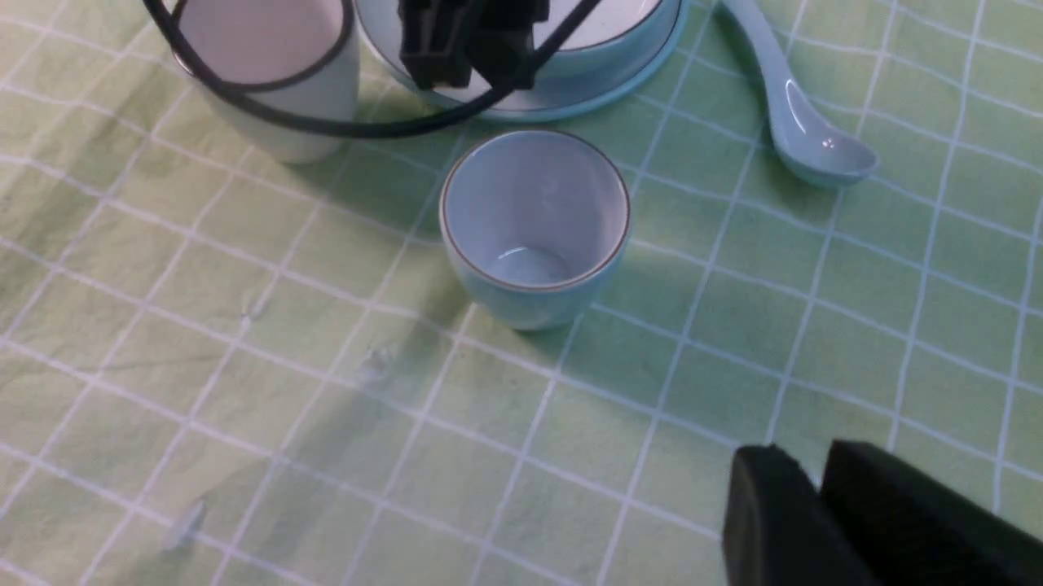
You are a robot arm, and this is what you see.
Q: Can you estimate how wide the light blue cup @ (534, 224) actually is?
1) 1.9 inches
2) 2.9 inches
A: 2) 2.9 inches
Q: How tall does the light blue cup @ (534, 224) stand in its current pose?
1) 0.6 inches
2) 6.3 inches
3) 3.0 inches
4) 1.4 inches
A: 3) 3.0 inches
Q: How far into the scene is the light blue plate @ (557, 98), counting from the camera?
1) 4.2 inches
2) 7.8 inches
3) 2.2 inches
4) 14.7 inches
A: 4) 14.7 inches
